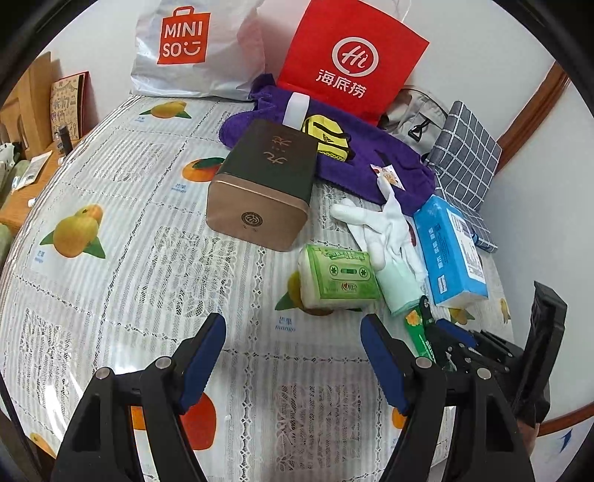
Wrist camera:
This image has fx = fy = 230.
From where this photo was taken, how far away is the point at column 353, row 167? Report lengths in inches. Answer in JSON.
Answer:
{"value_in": 10.7}
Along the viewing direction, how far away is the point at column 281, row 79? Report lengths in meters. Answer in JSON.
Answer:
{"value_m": 0.333}
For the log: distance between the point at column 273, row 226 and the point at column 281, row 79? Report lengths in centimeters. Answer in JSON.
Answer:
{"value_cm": 34.4}
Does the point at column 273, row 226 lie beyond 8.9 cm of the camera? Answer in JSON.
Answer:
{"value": true}
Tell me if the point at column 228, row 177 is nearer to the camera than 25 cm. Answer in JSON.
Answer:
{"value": true}
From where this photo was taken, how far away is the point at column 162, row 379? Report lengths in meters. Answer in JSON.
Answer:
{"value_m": 0.061}
